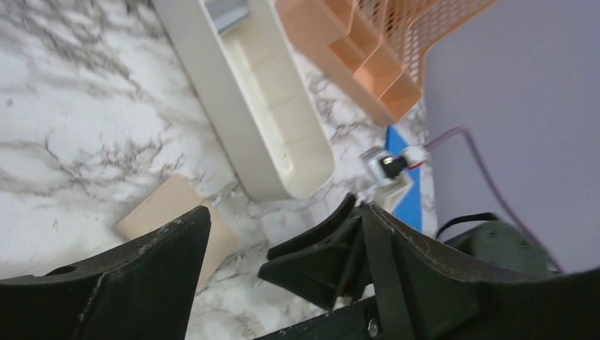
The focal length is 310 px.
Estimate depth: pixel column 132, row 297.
8 cm.
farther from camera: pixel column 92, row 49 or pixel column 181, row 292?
Pixel column 92, row 49.
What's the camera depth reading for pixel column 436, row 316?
7 cm.
